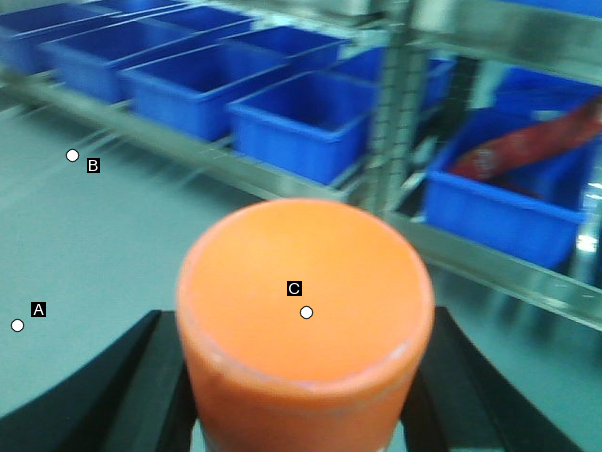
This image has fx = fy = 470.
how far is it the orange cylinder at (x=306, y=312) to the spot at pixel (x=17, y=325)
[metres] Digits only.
1.58
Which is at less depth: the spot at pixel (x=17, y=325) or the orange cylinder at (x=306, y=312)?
orange cylinder at (x=306, y=312)
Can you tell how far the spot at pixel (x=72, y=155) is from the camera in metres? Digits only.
2.04
